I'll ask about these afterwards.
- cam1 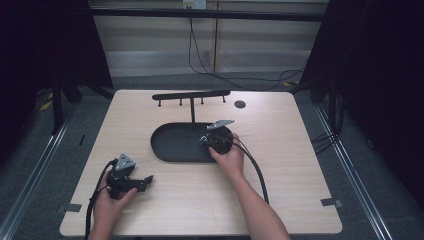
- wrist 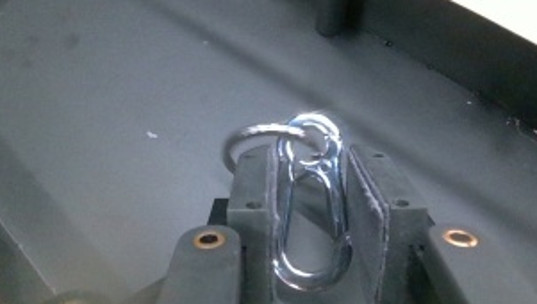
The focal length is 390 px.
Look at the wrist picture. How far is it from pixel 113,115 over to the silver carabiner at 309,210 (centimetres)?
Straight line: 9 centimetres.
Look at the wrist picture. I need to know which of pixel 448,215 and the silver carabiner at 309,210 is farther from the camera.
Pixel 448,215 sits farther back.
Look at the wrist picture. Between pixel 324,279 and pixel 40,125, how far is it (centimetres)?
About 12 centimetres apart.
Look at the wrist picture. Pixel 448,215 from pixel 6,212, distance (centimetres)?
approx 15 centimetres
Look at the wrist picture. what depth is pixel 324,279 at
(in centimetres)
Looks like 9 centimetres.
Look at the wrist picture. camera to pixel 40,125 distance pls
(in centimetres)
Roughly 15 centimetres from the viewpoint.
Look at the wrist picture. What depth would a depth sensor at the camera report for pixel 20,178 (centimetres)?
It's 14 centimetres away.
